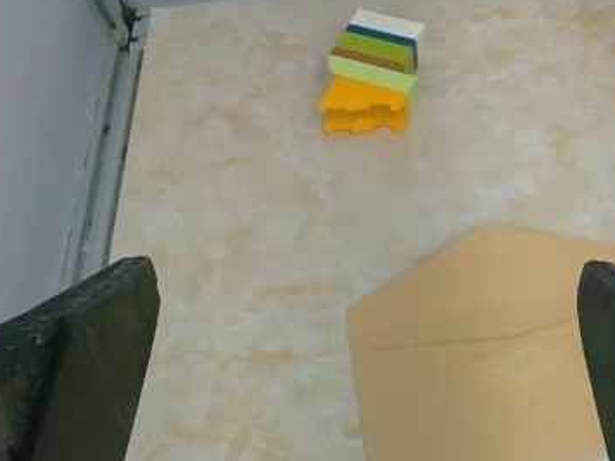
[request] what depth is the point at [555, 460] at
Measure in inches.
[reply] 18.3
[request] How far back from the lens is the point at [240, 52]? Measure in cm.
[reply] 69.6
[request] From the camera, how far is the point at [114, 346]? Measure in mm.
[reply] 131
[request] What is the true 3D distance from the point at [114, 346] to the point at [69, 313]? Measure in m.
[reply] 0.018
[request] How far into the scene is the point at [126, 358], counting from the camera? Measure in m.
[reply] 0.137
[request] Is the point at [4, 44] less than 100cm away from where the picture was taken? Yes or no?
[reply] yes
